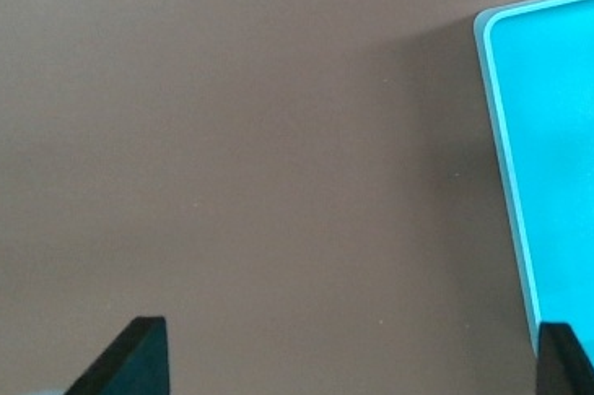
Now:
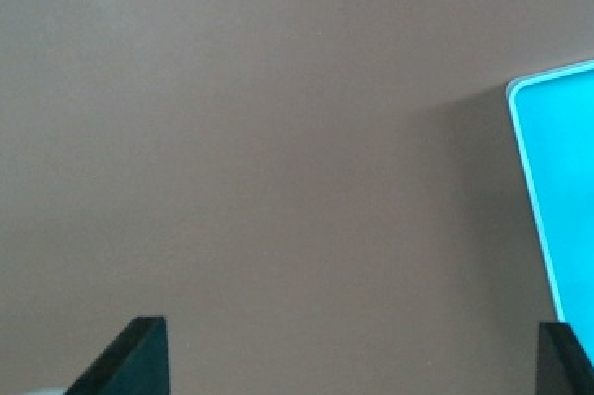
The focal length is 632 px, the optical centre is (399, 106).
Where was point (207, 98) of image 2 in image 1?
[123, 23]
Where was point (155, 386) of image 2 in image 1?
on the gripper
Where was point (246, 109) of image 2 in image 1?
[171, 38]
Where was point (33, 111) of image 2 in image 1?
out of view
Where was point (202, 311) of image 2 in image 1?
[123, 268]
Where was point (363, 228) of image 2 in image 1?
[309, 176]
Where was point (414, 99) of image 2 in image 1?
[369, 31]
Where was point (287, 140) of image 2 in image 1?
[220, 75]
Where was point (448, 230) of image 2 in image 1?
[405, 178]
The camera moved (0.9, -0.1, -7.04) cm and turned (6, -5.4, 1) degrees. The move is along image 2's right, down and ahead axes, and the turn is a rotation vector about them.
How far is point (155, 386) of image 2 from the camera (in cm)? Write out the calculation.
Match in image 1: it moves with the camera, so can't triangulate
Depth by eye ≈ 14.3 cm
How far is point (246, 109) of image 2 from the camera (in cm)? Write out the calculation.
Match in image 1: (171, 38)
Lens distortion: small
Without the rotation = (171, 38) rotated by (-6, 5.4, -1) degrees = (237, 109)
Shift in x = 237 − 246 = -9 px, too small to triangulate
Depth by eye ≈ 55.5 cm
